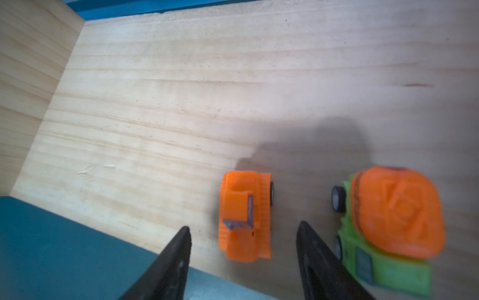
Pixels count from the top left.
How far the fingers are from the orange vehicle at pixel [247, 192] in millimeters? Just the number. 29
